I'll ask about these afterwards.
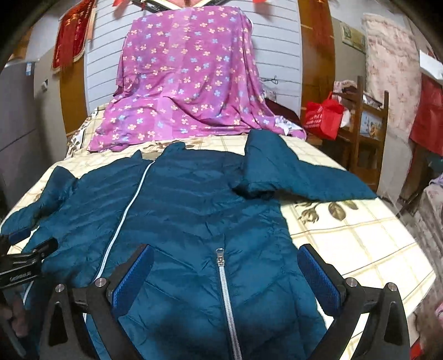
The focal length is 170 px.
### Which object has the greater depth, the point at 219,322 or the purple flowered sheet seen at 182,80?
purple flowered sheet seen at 182,80

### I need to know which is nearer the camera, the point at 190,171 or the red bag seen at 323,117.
point at 190,171

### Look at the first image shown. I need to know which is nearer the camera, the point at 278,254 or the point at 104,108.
point at 278,254

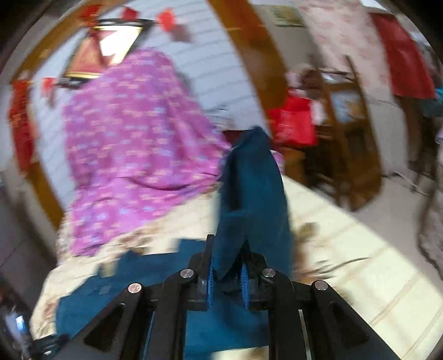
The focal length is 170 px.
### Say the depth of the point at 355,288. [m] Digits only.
0.176

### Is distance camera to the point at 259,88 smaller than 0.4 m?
No

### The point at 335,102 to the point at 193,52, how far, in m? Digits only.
0.961

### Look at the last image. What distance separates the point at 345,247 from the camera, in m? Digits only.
0.250

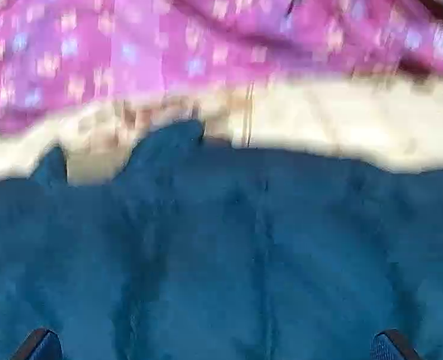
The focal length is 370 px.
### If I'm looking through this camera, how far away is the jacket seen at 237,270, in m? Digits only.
0.163

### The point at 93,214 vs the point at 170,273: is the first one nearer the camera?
No

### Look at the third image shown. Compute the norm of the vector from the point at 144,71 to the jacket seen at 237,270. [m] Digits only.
0.655

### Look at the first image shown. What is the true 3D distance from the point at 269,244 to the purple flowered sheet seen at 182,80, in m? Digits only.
1.096

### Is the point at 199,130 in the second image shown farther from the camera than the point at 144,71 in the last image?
Yes

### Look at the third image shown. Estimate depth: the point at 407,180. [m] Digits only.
0.209

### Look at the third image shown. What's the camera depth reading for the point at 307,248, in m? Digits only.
0.169

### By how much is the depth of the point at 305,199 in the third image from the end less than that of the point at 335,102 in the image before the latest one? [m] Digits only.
0.317

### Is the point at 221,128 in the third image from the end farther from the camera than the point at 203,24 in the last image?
Yes

